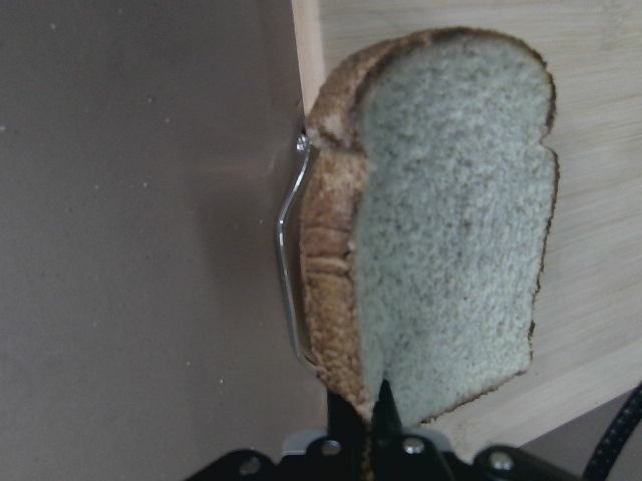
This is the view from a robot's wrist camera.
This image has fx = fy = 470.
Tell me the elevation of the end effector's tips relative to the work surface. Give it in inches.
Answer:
approximately 1.2 inches
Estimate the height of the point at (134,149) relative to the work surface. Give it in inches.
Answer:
approximately 0.0 inches
